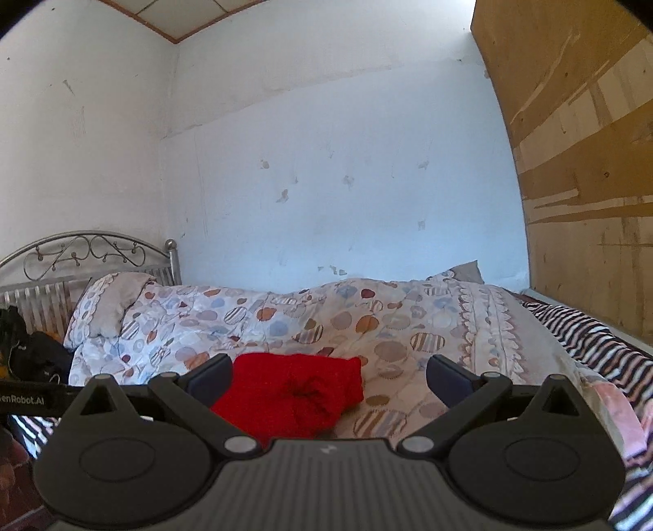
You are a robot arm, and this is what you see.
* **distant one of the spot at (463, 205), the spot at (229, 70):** the spot at (229, 70)
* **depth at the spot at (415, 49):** 4.8 feet
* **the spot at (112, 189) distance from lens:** 5.0 feet
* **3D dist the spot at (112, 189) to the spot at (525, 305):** 7.6 feet
